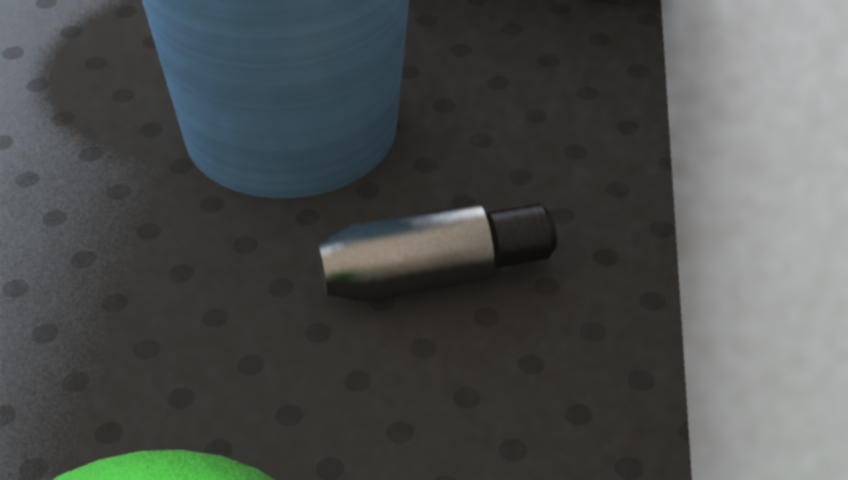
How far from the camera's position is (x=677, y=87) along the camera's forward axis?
0.33 meters

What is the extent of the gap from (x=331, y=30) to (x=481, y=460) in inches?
3.44

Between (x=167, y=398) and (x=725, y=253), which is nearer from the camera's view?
(x=725, y=253)

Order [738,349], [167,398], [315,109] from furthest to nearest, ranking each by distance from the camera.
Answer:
[315,109] > [167,398] > [738,349]

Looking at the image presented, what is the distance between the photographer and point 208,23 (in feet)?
0.95

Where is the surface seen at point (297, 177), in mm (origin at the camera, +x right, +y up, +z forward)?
(-27, 13, 321)

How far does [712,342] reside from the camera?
0.823ft

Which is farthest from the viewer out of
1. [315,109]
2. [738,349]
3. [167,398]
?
[315,109]

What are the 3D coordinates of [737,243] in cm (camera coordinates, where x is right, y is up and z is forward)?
(4.7, -0.1, 22.7)

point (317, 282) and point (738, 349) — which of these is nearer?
point (738, 349)

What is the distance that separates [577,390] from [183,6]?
0.10 meters

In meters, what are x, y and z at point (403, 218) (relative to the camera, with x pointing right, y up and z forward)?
(-0.004, 0.004, 0.299)

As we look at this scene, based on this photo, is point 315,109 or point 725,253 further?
point 315,109

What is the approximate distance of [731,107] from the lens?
240 mm

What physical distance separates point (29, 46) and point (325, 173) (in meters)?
0.09

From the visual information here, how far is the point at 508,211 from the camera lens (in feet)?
0.99

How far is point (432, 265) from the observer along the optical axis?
0.968 ft

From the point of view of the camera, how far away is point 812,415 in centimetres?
16.5

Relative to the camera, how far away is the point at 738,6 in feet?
0.78

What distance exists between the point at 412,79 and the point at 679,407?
11.2 centimetres

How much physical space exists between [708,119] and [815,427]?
11.4cm

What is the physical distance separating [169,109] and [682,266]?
0.12 metres

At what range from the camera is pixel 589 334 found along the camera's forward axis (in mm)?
296
